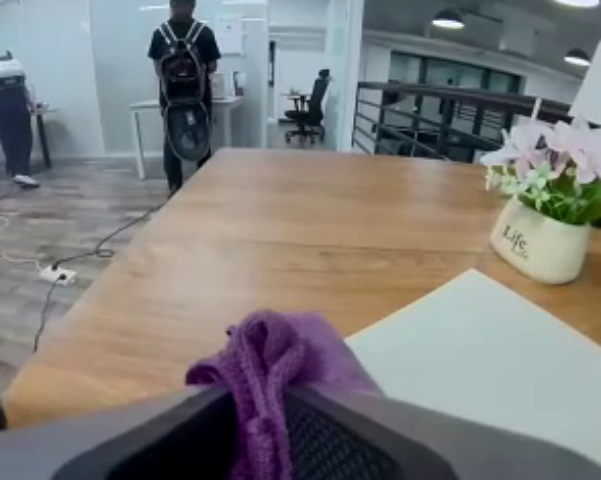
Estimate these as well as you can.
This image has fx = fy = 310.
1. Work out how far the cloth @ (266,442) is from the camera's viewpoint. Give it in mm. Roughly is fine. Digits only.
94
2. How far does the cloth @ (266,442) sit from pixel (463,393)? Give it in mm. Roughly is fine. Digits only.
110
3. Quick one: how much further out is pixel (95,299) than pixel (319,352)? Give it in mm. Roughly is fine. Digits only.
144
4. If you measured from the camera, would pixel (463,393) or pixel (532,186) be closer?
pixel (463,393)
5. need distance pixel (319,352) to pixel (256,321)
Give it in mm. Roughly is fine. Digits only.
27
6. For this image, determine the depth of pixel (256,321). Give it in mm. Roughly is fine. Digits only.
110
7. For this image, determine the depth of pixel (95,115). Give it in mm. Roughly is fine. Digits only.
3315
